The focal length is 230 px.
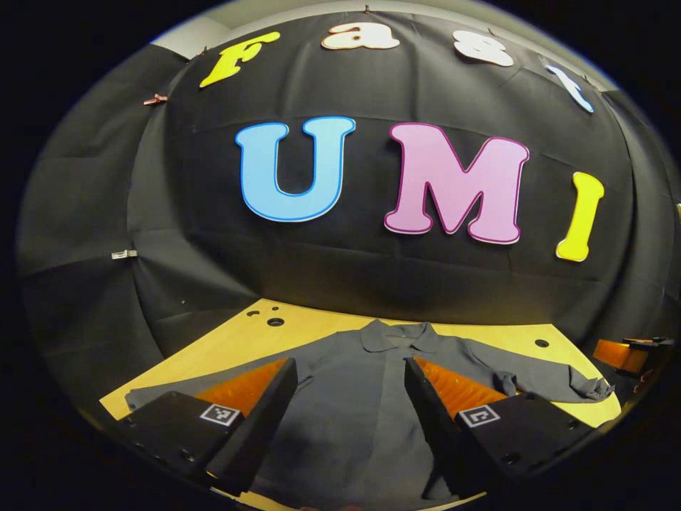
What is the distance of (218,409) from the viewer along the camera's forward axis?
66 millimetres

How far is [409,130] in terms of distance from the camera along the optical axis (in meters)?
0.414

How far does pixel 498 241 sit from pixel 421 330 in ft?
1.076

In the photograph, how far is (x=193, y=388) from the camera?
0.300m

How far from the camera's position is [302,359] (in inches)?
17.49

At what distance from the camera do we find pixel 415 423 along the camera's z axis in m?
0.249

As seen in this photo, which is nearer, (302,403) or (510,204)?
(302,403)

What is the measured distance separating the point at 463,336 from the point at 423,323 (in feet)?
0.417

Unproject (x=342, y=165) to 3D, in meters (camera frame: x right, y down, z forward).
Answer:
(0.003, -0.236, 0.484)

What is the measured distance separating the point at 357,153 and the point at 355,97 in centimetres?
17.3

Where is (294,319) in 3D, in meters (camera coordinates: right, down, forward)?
(-0.139, 0.214, 0.646)

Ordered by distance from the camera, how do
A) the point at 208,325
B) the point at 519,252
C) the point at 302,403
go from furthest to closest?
the point at 208,325
the point at 519,252
the point at 302,403

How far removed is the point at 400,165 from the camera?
454 millimetres

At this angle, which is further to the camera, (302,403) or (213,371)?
(213,371)

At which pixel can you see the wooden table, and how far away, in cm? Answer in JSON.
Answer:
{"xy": [240, 333], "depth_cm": 54.7}

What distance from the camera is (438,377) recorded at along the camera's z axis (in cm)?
10.9

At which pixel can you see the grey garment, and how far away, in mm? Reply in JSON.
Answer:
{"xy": [360, 383], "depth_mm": 381}

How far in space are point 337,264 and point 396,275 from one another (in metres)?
0.159

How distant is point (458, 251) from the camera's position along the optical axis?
1.634 feet
